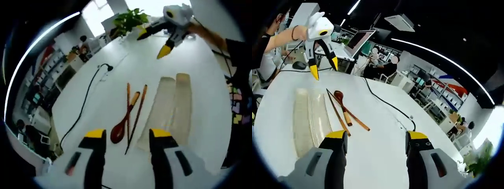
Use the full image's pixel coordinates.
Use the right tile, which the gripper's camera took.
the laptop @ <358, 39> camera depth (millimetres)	521
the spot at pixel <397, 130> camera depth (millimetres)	330
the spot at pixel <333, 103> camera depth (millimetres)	280
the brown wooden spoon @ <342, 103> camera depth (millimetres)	296
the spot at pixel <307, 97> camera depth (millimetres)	218
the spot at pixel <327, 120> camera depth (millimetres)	207
